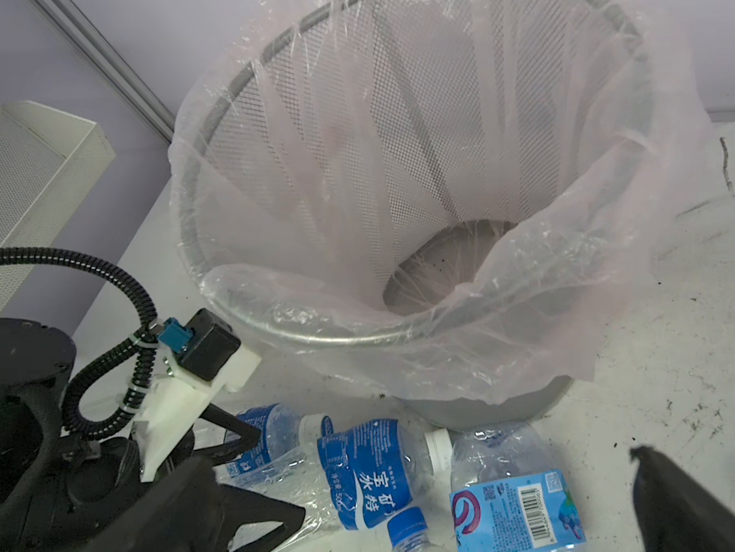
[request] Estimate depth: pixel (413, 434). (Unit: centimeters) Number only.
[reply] 43.4
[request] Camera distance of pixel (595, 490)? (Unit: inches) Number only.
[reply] 13.9
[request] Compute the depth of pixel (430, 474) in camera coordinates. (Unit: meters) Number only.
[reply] 0.412
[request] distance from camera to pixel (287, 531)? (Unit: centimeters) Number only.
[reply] 32.7
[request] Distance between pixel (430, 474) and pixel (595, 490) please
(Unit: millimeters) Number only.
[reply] 139
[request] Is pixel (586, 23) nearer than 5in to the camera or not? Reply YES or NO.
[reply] NO.
